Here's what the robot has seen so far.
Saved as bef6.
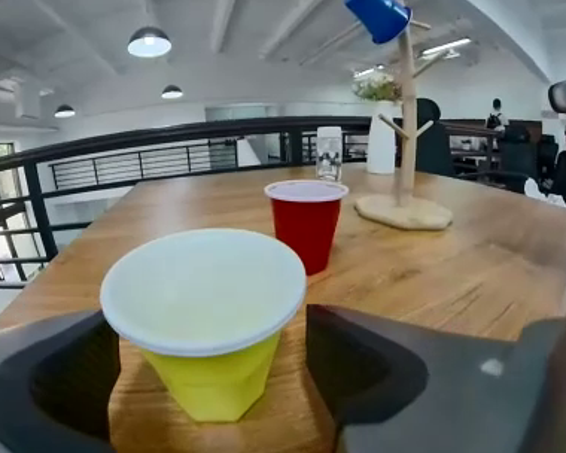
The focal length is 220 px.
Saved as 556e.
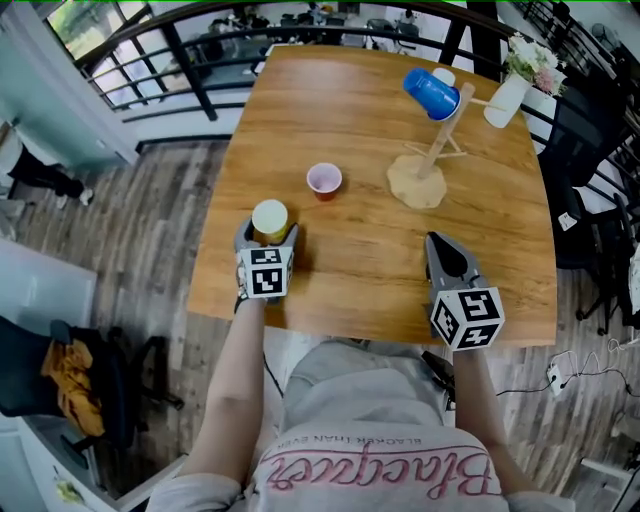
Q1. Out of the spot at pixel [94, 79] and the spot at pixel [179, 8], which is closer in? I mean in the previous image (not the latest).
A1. spot at pixel [179, 8]

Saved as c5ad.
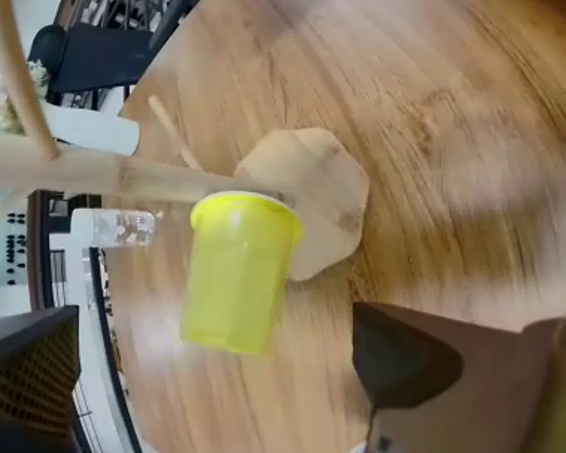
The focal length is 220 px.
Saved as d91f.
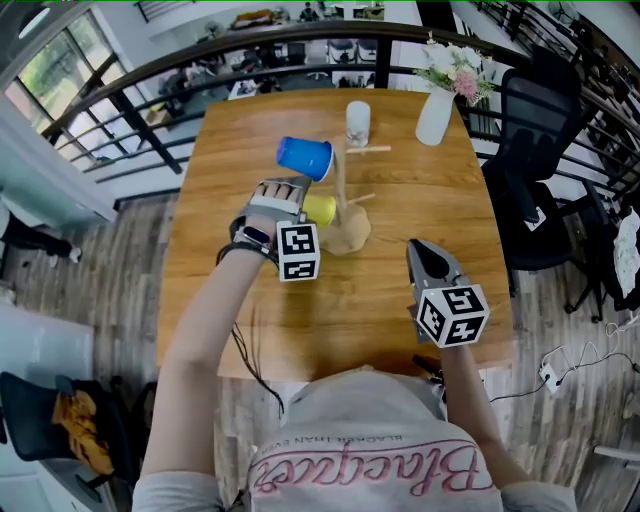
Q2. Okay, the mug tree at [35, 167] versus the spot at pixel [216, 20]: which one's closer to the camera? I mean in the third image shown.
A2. mug tree at [35, 167]

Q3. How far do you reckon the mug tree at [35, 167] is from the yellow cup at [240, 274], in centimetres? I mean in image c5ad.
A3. 10

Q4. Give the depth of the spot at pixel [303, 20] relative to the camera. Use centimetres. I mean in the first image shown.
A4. 364

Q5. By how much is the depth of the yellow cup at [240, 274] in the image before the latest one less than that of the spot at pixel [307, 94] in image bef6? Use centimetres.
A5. 632

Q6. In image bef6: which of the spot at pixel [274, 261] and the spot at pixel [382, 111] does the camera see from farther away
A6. spot at pixel [382, 111]

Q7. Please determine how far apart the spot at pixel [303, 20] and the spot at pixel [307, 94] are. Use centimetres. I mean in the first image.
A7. 280

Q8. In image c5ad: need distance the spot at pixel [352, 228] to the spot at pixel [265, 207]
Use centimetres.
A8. 11

